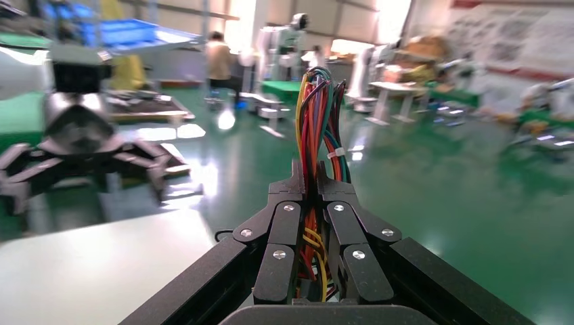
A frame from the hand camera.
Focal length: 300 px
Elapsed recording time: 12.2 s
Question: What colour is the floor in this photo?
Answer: The floor is green.

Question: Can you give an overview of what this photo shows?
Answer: A dark gripper holds a bundle of colourful wires in the foreground, inside a large, bright hall with a shiny floor. The blurry background has robotic machines, work tables and a person standing near the back. A pale flat surface is at the lower left.

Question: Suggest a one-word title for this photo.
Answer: Wiring

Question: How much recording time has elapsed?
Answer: The elapsed recording time is 12.2 seconds.

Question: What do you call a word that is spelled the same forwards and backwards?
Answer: A palindrome

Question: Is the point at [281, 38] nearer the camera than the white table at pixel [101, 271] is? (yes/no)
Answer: No

